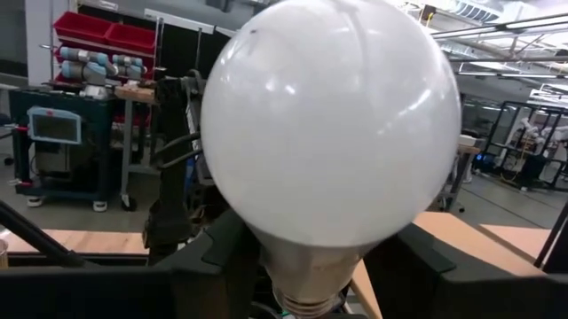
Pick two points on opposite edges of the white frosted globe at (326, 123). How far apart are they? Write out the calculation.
Physical size: about 5.7 cm
Edges: (201, 123), (460, 123)
Size in pixels = 460 - 201 = 259 px
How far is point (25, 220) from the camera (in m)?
0.50
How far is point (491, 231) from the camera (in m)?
1.29
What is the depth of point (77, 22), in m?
3.29
